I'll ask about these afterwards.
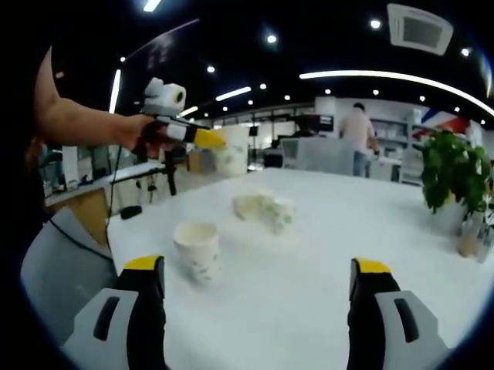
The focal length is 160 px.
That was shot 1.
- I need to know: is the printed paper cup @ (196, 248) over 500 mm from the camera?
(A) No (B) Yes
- (A) No
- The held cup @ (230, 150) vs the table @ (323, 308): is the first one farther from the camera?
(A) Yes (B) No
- (A) Yes
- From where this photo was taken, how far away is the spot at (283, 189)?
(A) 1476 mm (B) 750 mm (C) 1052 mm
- (B) 750 mm
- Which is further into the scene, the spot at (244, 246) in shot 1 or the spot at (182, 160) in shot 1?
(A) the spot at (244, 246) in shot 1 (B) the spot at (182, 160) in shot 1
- (B) the spot at (182, 160) in shot 1
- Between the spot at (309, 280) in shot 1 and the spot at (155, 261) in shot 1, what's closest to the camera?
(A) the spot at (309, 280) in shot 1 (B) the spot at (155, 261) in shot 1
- (B) the spot at (155, 261) in shot 1
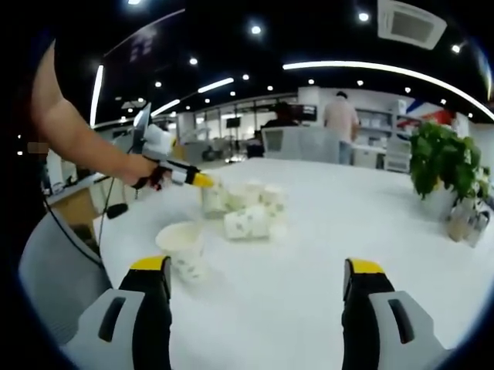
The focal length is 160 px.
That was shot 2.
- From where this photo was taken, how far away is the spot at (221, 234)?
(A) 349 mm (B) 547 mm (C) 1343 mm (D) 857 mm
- (A) 349 mm
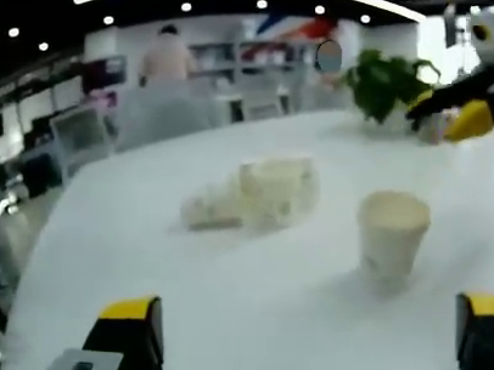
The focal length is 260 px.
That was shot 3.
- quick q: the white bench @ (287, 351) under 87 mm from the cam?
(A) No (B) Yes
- (A) No
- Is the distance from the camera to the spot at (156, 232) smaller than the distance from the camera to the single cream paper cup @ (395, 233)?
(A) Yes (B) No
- (B) No
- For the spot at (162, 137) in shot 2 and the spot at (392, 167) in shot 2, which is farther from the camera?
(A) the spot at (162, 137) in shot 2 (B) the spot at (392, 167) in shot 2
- (B) the spot at (392, 167) in shot 2
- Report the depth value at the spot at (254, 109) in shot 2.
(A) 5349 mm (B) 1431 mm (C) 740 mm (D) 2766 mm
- (A) 5349 mm
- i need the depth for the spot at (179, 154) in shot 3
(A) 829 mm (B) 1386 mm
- (A) 829 mm
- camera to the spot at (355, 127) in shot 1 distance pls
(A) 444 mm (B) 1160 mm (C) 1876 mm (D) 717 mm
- (C) 1876 mm
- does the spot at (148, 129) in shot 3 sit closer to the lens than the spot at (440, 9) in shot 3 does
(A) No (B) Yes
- (B) Yes
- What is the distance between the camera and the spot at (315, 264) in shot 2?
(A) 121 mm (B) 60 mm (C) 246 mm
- (C) 246 mm
